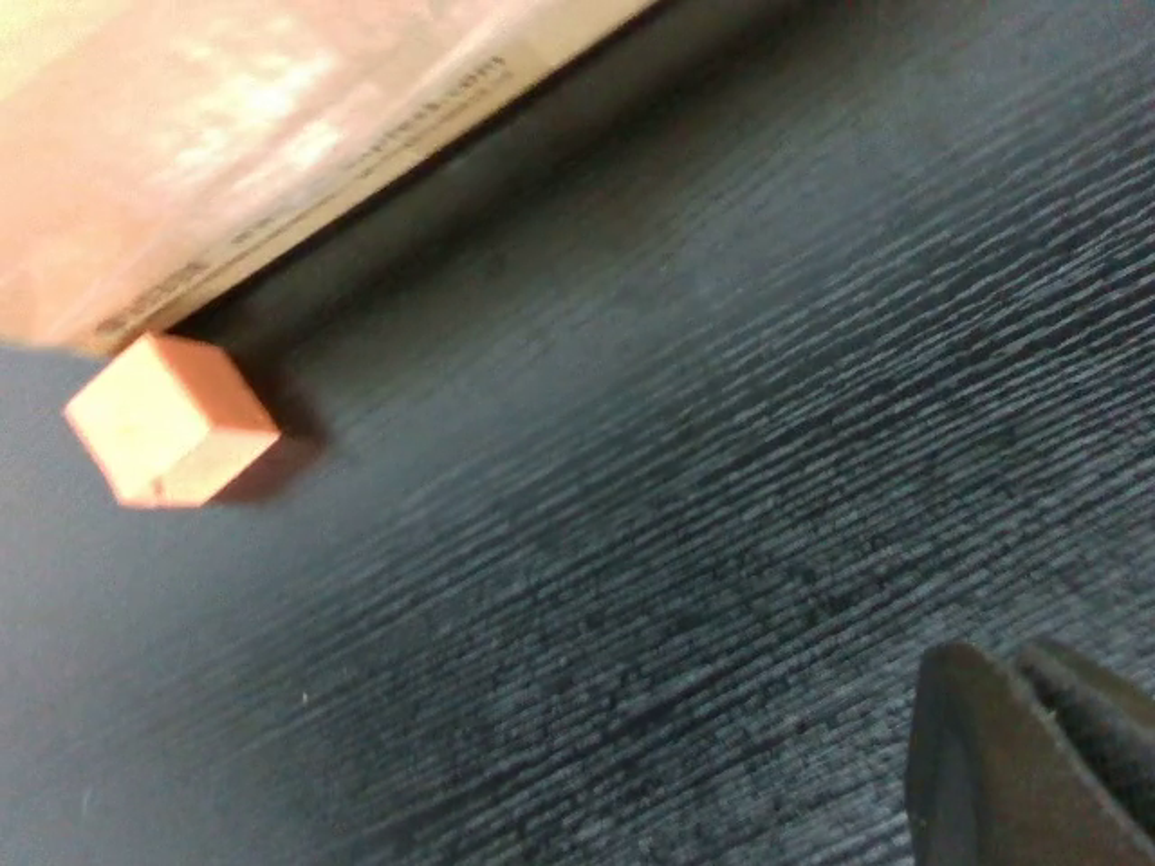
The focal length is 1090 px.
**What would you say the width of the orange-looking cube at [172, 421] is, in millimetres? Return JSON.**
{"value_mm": 50}

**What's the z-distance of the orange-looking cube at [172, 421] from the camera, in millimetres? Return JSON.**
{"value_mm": 307}

